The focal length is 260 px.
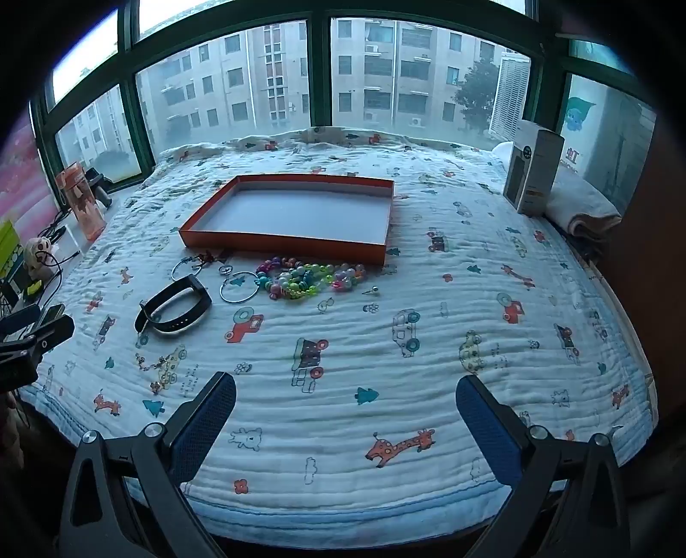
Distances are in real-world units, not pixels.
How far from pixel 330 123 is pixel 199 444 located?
735 millimetres

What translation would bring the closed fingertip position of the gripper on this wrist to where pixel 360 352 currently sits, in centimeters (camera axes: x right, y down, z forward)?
(1.3, 1.3, 10.2)

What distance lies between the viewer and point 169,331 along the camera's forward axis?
0.240 meters

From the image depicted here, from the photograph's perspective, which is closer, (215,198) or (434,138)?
(215,198)

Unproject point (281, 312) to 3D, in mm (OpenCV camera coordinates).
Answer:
(-65, 16, 264)

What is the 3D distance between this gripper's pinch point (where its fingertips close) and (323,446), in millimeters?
89

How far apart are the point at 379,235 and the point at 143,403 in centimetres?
34.4

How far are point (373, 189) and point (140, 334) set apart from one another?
0.411 meters

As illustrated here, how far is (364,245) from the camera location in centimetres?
29.0

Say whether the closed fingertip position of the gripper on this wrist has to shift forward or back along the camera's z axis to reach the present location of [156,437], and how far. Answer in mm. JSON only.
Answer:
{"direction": "back", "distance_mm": 72}

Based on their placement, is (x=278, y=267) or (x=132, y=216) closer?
(x=278, y=267)

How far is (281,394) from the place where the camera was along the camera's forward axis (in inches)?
8.03

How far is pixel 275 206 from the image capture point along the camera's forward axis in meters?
0.408

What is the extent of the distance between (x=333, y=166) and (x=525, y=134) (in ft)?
1.311

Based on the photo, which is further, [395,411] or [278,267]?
[278,267]

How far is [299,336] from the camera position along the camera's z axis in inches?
9.63

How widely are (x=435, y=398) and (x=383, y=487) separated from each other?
8.5 centimetres

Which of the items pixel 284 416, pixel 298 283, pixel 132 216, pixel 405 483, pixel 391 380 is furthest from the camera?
pixel 132 216

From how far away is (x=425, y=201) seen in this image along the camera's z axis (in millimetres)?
418

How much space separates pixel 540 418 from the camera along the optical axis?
6.77 inches

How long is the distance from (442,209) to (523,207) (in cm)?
18.3

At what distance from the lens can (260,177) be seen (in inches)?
17.48

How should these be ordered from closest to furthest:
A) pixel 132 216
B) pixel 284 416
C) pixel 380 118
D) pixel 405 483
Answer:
1. pixel 405 483
2. pixel 284 416
3. pixel 132 216
4. pixel 380 118

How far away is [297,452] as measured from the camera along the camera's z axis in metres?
0.170

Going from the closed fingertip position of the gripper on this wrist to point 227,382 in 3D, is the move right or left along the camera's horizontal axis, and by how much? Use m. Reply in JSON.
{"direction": "left", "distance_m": 0.049}

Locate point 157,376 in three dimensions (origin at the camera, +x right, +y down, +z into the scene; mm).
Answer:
(-186, 80, 207)

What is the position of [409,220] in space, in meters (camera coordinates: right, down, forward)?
(0.098, -0.115, 0.377)
